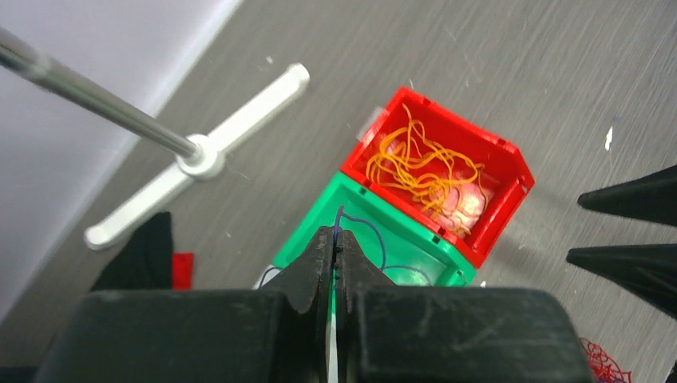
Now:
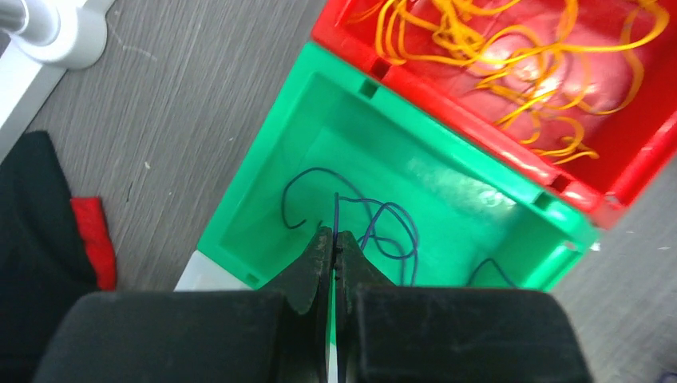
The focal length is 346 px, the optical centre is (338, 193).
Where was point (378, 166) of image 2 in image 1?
[364, 239]
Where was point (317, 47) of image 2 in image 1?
[341, 173]
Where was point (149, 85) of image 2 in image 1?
[241, 191]
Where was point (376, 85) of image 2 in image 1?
[365, 190]
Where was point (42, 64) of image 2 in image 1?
[187, 175]
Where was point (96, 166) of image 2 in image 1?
[196, 234]
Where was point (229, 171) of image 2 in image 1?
[279, 240]
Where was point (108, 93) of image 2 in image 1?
[215, 194]
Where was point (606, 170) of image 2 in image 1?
[473, 238]
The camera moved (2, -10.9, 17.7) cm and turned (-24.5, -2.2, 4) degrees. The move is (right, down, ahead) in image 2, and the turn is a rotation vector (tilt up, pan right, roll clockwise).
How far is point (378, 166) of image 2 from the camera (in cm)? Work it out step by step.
Match in image 1: (364, 239)
Lens distortion: small
Corrected for the turn = (364, 239) rotated by (24.5, 2.2, -4) degrees = (377, 85)
Shift in y = 85 − 166 = -81 px
Pixels from centre = 85 − 193 = -108 px
Depth = (focal length × move down − pixels from centre × move ahead) ÷ shift = (346 × (-10.9) − (-108) × 17.7) ÷ (-81) = (-3771.4 − (-1911.6)) ÷ (-81) = -1859.8 ÷ (-81) = 23.0 cm
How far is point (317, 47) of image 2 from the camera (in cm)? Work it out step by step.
Match in image 1: (341, 173)
Lens distortion: small
Corrected for the turn = (341, 173) rotated by (24.5, 2.2, -4) degrees = (348, 10)
Shift in y = 10 − 47 = -37 px
Pixels from centre = 10 − 193 = -183 px
Depth = (focal length × move down − pixels from centre × move ahead) ÷ shift = (346 × (-10.9) − (-183) × 17.7) ÷ (-37) = (-3771.4 − (-3239.1)) ÷ (-37) = -532.3 ÷ (-37) = 14.4 cm
